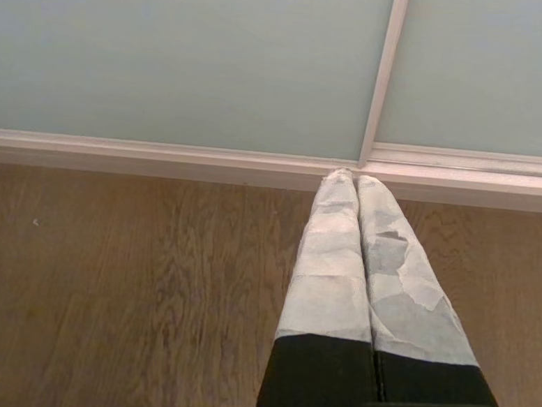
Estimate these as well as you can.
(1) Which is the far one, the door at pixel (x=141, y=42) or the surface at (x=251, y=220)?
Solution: the surface at (x=251, y=220)
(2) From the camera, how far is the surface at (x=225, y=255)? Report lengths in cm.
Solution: 73.5cm
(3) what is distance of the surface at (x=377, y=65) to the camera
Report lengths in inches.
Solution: 20.7in
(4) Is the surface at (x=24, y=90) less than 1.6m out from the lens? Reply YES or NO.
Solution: YES
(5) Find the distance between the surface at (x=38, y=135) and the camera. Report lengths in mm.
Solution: 774mm
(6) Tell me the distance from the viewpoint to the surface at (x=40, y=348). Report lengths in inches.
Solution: 27.0in
